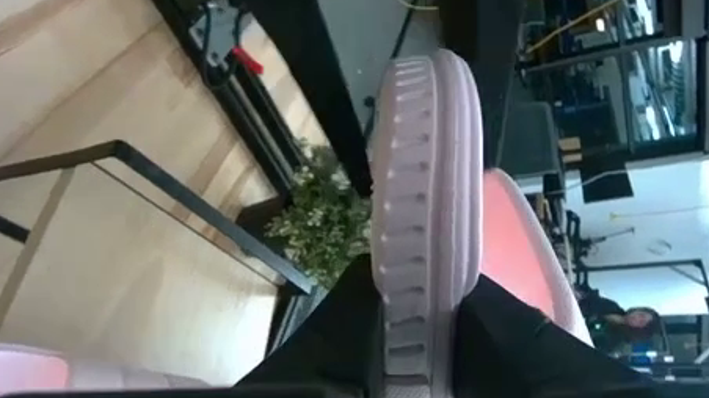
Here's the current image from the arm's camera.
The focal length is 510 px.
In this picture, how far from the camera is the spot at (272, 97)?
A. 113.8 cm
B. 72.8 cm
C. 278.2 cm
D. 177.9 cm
B. 72.8 cm

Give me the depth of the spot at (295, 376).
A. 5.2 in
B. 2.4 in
B. 2.4 in

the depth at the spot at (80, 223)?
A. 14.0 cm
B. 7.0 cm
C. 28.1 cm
C. 28.1 cm

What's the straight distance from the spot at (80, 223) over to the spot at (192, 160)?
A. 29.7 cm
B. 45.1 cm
A. 29.7 cm

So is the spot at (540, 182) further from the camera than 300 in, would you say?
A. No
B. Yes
A. No

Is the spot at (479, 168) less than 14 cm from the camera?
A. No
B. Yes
B. Yes

